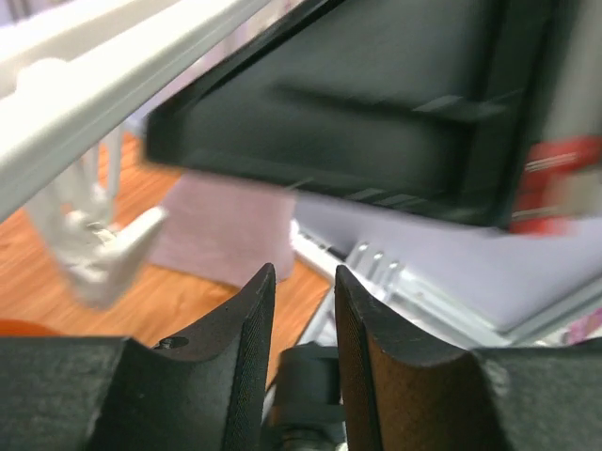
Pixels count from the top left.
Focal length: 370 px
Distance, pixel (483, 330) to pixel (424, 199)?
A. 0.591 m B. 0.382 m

A.

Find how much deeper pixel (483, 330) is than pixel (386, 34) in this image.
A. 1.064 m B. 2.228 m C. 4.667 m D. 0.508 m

D.

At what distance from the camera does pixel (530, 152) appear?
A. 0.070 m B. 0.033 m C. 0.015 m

A.

